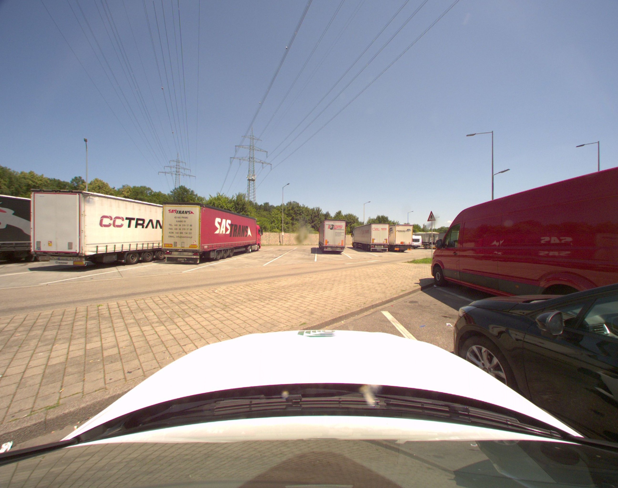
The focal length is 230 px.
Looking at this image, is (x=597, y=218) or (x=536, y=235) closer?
(x=597, y=218)

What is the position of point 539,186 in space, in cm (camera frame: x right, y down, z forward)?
(416, -101, 424)

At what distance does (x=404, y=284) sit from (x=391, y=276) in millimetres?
1661

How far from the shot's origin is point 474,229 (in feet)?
19.9

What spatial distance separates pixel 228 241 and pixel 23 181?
101813mm

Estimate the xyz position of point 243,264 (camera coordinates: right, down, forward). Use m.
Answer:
(-4.79, 1.50, 15.79)

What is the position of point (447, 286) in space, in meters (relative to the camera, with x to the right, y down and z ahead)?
(4.63, 1.49, 7.96)

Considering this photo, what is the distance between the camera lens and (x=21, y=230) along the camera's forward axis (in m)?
14.0

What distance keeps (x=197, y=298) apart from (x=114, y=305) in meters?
1.63

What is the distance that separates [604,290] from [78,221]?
1633cm

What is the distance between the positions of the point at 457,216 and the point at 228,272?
10319 mm

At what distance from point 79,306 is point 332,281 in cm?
667

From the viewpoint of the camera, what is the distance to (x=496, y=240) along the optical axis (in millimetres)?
5236

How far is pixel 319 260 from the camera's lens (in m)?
20.2

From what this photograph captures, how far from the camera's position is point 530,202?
14.4 feet

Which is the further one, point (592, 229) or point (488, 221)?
point (488, 221)

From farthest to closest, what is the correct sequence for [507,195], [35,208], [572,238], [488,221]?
[35,208], [488,221], [507,195], [572,238]

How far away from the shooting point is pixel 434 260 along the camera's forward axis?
8.48 meters

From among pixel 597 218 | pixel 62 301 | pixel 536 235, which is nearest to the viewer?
pixel 597 218

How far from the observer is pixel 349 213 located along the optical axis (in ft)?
240

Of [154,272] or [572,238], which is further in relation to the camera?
[154,272]

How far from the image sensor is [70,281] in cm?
955

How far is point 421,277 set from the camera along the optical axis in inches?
367
